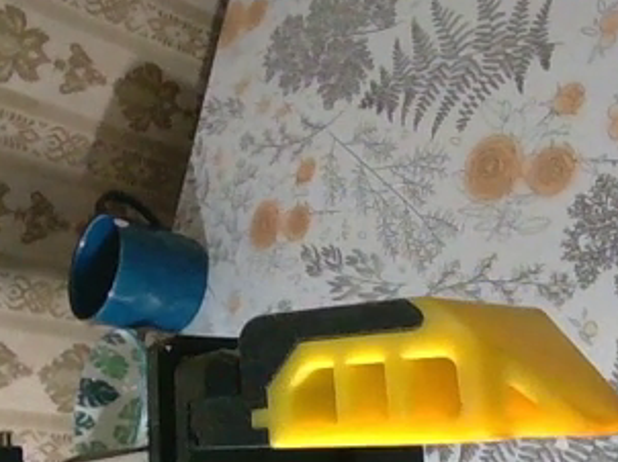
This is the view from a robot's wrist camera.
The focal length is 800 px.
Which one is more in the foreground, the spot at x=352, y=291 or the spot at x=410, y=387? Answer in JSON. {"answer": "spot at x=410, y=387"}
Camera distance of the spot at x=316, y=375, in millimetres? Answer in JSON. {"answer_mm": 148}
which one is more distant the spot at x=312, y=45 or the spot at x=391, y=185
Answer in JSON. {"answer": "spot at x=312, y=45"}
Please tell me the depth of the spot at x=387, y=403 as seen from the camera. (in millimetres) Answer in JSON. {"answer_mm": 138}
